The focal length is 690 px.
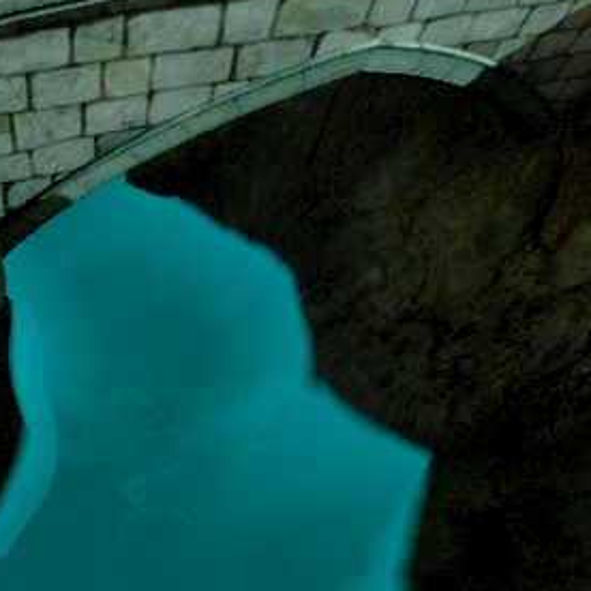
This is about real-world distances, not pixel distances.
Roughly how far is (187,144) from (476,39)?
6.78 metres

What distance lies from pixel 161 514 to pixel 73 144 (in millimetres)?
8727

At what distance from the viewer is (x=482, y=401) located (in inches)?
473

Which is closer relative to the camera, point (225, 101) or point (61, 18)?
point (61, 18)

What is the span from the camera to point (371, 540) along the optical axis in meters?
13.3

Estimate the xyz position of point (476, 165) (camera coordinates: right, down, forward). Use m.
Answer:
(2.93, -2.21, 11.51)

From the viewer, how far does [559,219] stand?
10892 millimetres

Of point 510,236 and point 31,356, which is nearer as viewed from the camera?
point 510,236

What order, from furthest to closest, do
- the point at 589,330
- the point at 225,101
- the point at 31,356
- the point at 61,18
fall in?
the point at 31,356 > the point at 589,330 > the point at 225,101 > the point at 61,18

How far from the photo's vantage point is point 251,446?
13.2 meters

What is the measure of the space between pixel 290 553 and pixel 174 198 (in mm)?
7096

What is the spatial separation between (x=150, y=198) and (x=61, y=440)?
511cm

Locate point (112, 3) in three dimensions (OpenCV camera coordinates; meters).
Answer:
(-1.50, -2.41, 5.20)

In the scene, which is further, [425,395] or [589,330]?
[425,395]

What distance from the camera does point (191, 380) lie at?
14.7 m

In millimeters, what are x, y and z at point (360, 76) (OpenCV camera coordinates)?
(1137, -3924, 11865)

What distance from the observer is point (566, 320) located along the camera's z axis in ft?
35.8

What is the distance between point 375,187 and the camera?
1268 cm

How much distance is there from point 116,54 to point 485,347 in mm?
7994

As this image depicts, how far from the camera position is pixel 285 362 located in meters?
13.4

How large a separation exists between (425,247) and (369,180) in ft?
5.68

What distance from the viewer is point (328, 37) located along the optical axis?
22.0ft

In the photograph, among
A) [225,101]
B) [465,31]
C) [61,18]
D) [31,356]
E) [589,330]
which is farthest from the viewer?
[31,356]
